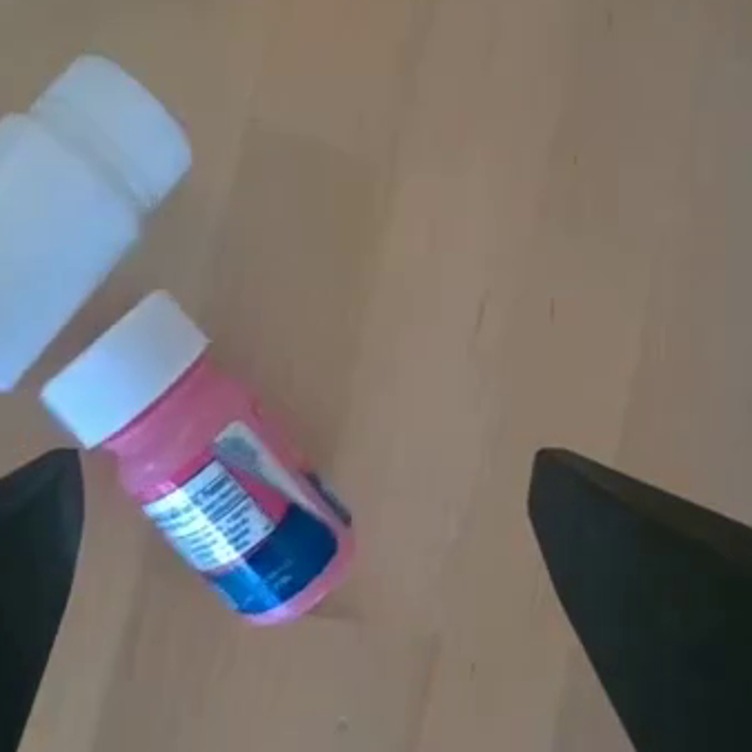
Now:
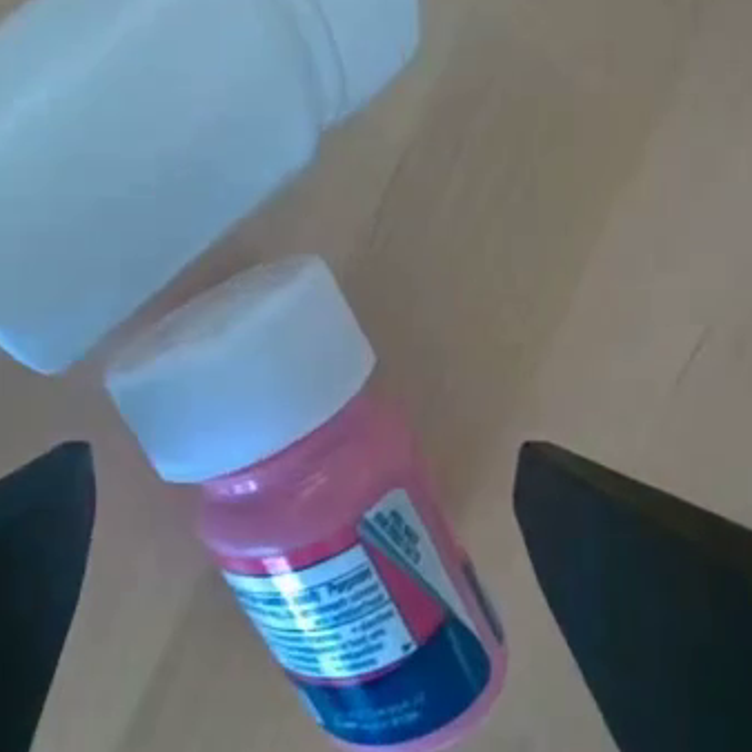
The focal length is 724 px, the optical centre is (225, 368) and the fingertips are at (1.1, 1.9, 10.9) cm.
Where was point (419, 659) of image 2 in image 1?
[279, 535]
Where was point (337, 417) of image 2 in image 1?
[185, 378]
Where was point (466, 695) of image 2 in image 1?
[323, 557]
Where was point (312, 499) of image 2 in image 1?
[182, 438]
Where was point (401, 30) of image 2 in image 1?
[174, 146]
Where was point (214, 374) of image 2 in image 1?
[99, 366]
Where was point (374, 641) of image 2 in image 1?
[243, 527]
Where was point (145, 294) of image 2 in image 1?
[55, 331]
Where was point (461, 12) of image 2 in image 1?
[242, 121]
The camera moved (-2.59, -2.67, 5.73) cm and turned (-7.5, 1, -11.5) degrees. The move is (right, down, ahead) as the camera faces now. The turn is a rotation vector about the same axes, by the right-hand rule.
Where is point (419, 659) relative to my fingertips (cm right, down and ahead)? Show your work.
In image 1: (279, 535)
Lens distortion: small
Corrected for the turn = (279, 535) rotated by (7.5, -1, 11.5) degrees = (241, 444)
Disparity in y = 444 − 659 = -215 px
Pixels from centre = 444 − 368 = 76 px
Depth = (focal length × move down − pixels from centre × move ahead) / disparity = (724 × (-2.67) − 76 × 5.73) / (-215) = (-1933.08 − 435.48) / (-215) = -2368.56 / (-215) = 11.0 cm
Right of the camera = (x − centre x) × depth / focal length = (419 − 225) × 11.0 / 724 = 2.9 cm
Down from the camera = (y − centre y) × depth / focal length = (659 − 368) × 11.0 / 724 = 4.4 cm
Offset = (right, down, depth) − fingertips = (2.9, 4.4, 11.0) − (1.1, 1.9, 10.9) = (1.8, 2.5, 0.1) cm
Between the fingers? no
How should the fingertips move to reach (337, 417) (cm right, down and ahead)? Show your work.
In image 1: (185, 378)
Lens distortion: small
Corrected for the turn = (185, 378) rotated by (7.5, -1, 11.5) degrees = (180, 274)
Disparity in x = 180 − 337 = -157 px
Pixels from centre = 180 − 225 = -45 px
Depth = (focal length × move right − pixels from centre × move ahead) / disparity = (724 × (-2.59) − (-45) × 5.73) / (-157) = (-1875.16 − (-257.85)) / (-157) = -1617.31 / (-157) = 10.3 cm
Right of the camera = (x − centre x) × depth / focal length = (337 − 225) × 10.3 / 724 = 1.6 cm
Down from the camera = (y − centre y) × depth / focal length = (417 − 368) × 10.3 / 724 = 0.7 cm
Offset = (right, down, depth) − fingertips = (1.6, 0.7, 10.3) − (1.1, 1.9, 10.9) = (0.5, -1.2, -0.6) cm
Between the fingers? maybe
